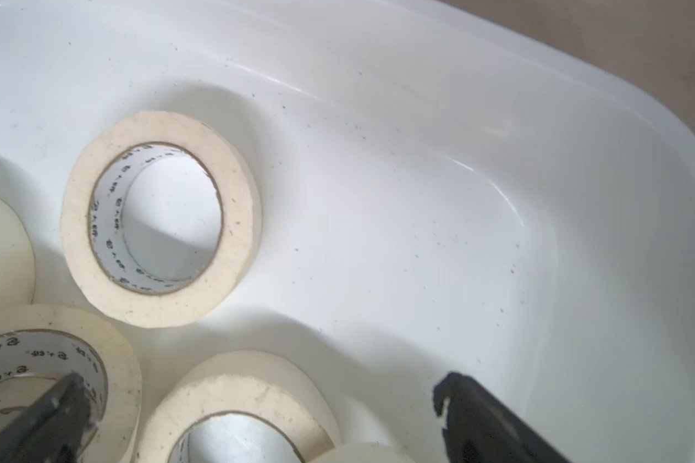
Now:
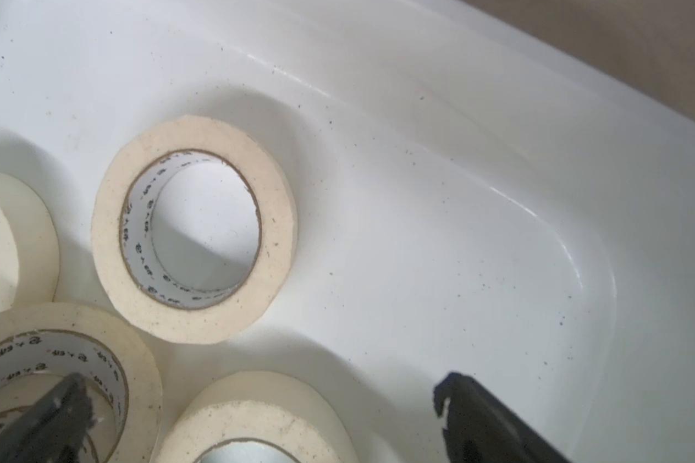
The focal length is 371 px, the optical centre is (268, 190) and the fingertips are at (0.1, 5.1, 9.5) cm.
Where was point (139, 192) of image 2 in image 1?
[105, 189]
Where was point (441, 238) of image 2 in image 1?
[396, 205]
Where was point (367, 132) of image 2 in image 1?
[318, 113]
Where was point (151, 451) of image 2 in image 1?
[132, 432]
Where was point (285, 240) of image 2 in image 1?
[246, 218]
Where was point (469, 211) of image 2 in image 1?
[419, 177]
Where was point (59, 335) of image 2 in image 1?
[37, 335]
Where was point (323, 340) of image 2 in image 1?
[293, 314]
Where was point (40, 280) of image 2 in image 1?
[16, 286]
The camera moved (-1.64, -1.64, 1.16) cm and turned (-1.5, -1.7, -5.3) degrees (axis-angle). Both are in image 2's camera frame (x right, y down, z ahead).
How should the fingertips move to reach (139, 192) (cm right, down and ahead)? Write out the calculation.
In image 1: (105, 189)
Lens distortion: small
Without the rotation = (105, 189) rotated by (1.5, 1.7, 5.3) degrees = (119, 165)
Shift in y = 165 - 192 = -27 px
Pixels from centre = 165 - 190 = -25 px
Depth = (focal length × move down - pixels from centre × move ahead) / shift = (371 × (-1.64) - (-25) × 1.16) / (-27) = (-608.44 - (-29)) / (-27) = -579.44 / (-27) = 21.5 cm
Right of the camera = (x - centre x) × depth / focal length = (139 - 268) × 21.5 / 371 = -7.5 cm
Down from the camera = (y - centre y) × depth / focal length = (192 - 190) × 21.5 / 371 = 0.1 cm
From the fingertips = (right, down, depth) - fingertips = (-7.5, 0.1, 21.5) - (0.1, 5.1, 9.5) = (-7.6, -5.0, 12.0) cm
Between the fingers? no
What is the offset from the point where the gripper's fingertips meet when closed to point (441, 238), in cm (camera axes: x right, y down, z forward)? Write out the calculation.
In image 1: (396, 205)
Lens distortion: small
Without the rotation = (396, 205) rotated by (1.5, 1.7, 5.3) degrees = (407, 208)
Shift in x = 407 - 441 = -34 px
Pixels from centre = 407 - 268 = 139 px
Depth = (focal length × move right - pixels from centre × move ahead) / shift = (371 × (-1.64) - 139 × 1.16) / (-34) = (-608.44 - 161.24) / (-34) = -769.68 / (-34) = 22.6 cm
Right of the camera ≈ 10.6 cm
Down from the camera ≈ 2.7 cm
From the fingertips = (right, down, depth) - fingertips = (10.6, 2.7, 22.6) - (0.1, 5.1, 9.5) = (10.5, -2.4, 13.1) cm
Between the fingers? no
